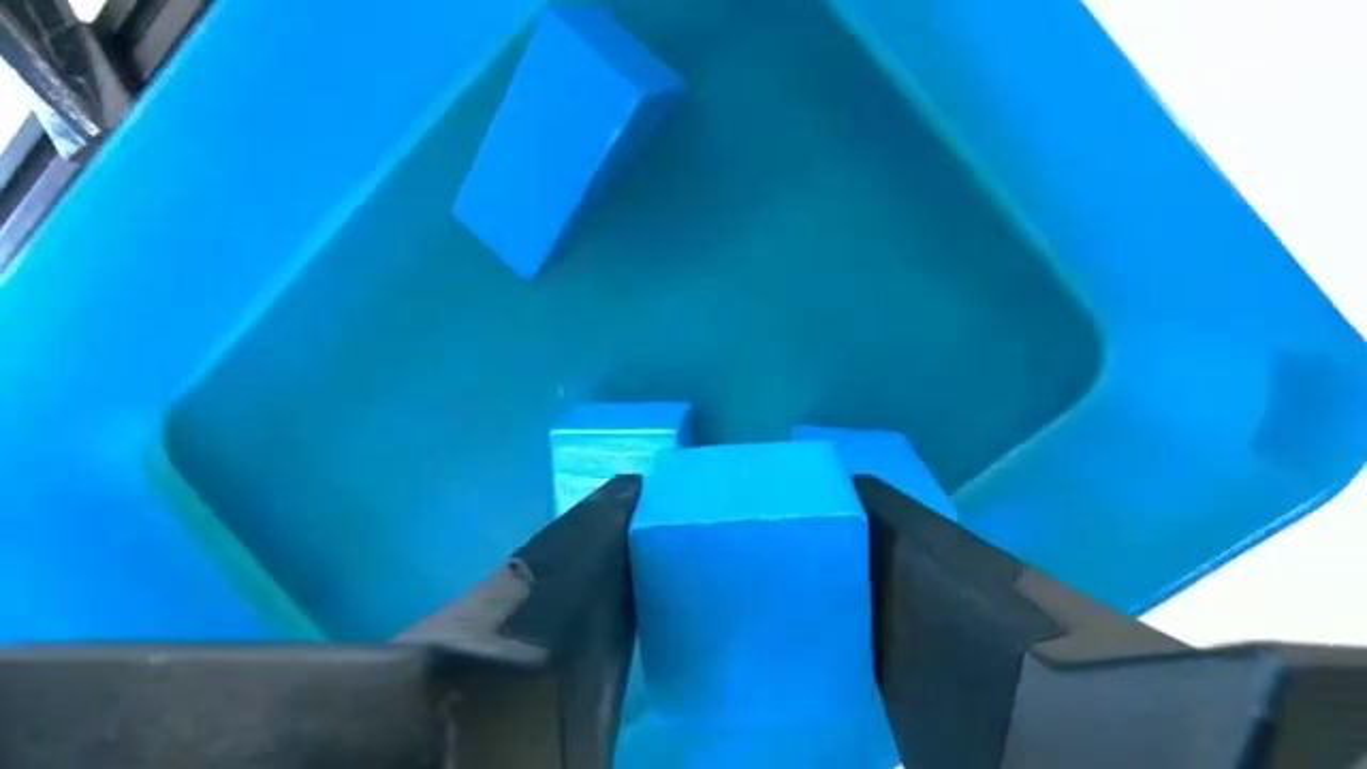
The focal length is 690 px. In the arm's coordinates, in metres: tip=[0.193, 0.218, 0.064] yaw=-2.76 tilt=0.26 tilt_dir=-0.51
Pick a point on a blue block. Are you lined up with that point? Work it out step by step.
Blue block: pixel (746, 577)
Where the gripper would land: (752, 511)
Error right in the image ≈ 0.001 m
Error up in the image ≈ 0.001 m
Image right, in the arm's axes = (cos(yaw), sin(yaw)) = (cos(-2.76), sin(-2.76)) = (-0.928, -0.372)
Image up, in the arm's axes = (-sin(yaw), cos(yaw)) = (0.372, -0.928)
Move = error right · image right + error up · image up = 0.001 · (-0.928, -0.372) + 0.001 · (0.372, -0.928) = (-0.001, -0.001) m
Target = tip + move = (0.193, 0.218) + (-0.001, -0.001) = (0.192, 0.217) m
Length of the move = √((-0.001)² + (-0.001)²) = 0.001 m
Lined up (within 0.02 m)? 0.001 < 0.02, so yes
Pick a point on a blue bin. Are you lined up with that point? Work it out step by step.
Blue bin: pixel (1026, 278)
Where the gripper would land: (752, 511)
Error right in the image ≈ 0.062 m
Error up in the image ≈ 0.038 m
Image right, in the arm's axes = (cos(yaw), sin(yaw)) = (cos(-2.76), sin(-2.76)) = (-0.928, -0.372)
Image up, in the arm's axes = (-sin(yaw), cos(yaw)) = (0.372, -0.928)
Move = error right · image right + error up · image up = 0.062 · (-0.928, -0.372) + 0.038 · (0.372, -0.928) = (-0.043, -0.058) m
Target = tip + move = (0.193, 0.218) + (-0.043, -0.058) = (0.150, 0.160) m
Length of the move = √((-0.043)² + (-0.058)²) = 0.072 m
Lined up (within 0.02 m)? 0.072 ≥ 0.02, so no
